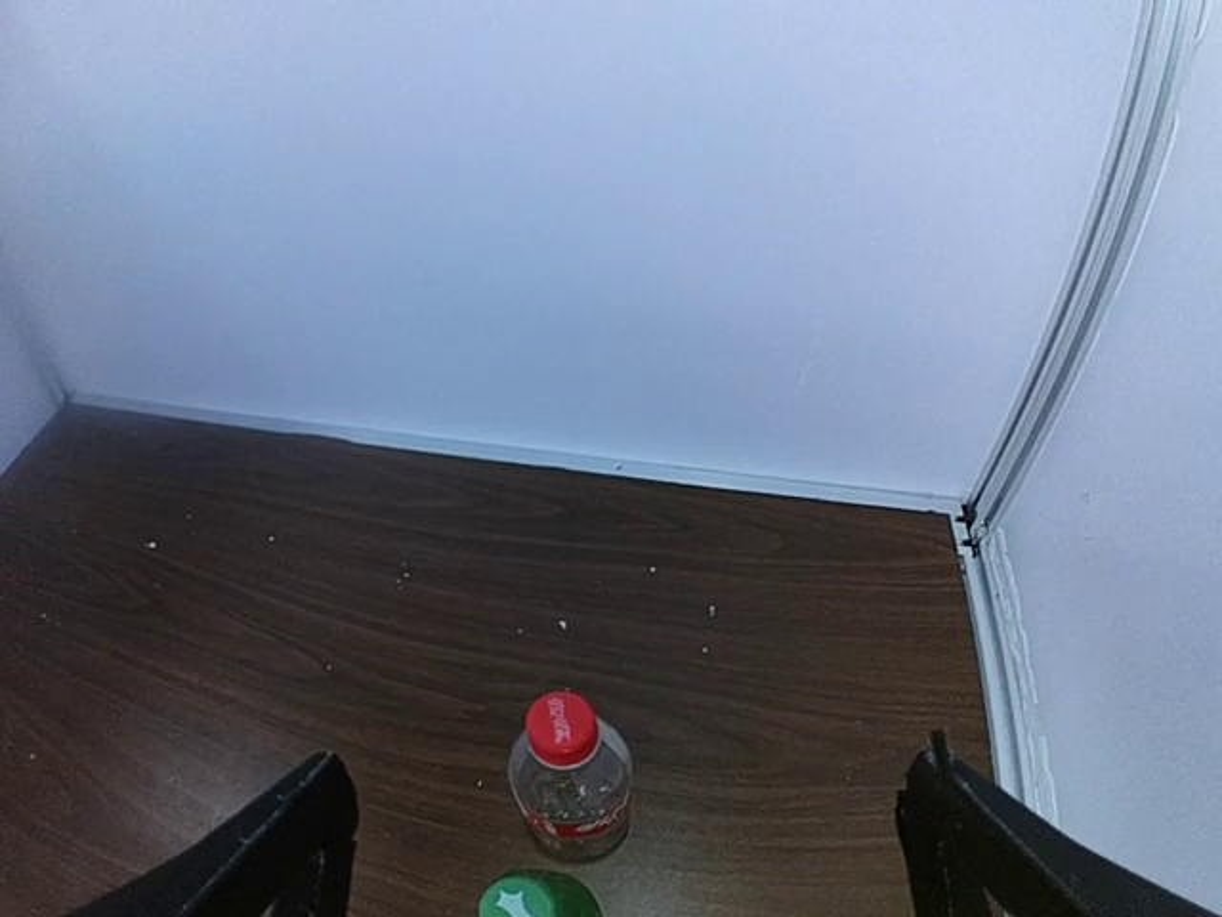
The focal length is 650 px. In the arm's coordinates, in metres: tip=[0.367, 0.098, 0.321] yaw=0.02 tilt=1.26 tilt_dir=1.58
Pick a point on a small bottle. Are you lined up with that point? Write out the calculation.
Small bottle: pixel (569, 763)
Going straight down, the gripper lands: below the image
Error right in the image ≈ -0.025 m
Error up in the image ≈ 0.071 m
Image right, in the arm's axes = (cos(yaw), sin(yaw)) = (cos(0.02), sin(0.02)) = (1.000, 0.020)
Image up, in the arm's axes = (-sin(yaw), cos(yaw)) = (-0.020, 1.000)
Move = error right * image right + error up * image up = -0.025 * (1.000, 0.020) + 0.071 * (-0.020, 1.000) = (-0.026, 0.070) m
Target = tip + move = (0.367, 0.098) + (-0.026, 0.070) = (0.341, 0.168) m
Length of the move = sqrt((-0.026)^2 + 0.070^2) = 0.075 m
Lined up (within 0.02 m)? 0.075 >= 0.02, so no
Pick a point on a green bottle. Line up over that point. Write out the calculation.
Green bottle: pixel (524, 893)
Going straight down, the gripper lands: below the image
Error right in the image ≈ -0.038 m
Error up in the image ≈ 0.010 m
Image right, in the arm's axes = (cos(yaw), sin(yaw)) = (cos(0.02), sin(0.02)) = (1.000, 0.020)
Image up, in the arm's axes = (-sin(yaw), cos(yaw)) = (-0.020, 1.000)
Move = error right * image right + error up * image up = -0.038 * (1.000, 0.020) + 0.010 * (-0.020, 1.000) = (-0.038, 0.009) m
Target = tip + move = (0.367, 0.098) + (-0.038, 0.009) = (0.329, 0.107) m
Length of the move = sqrt((-0.038)^2 + 0.009^2) = 0.039 m
Already lined up (within 0.02 m)? 0.039 >= 0.02, so no
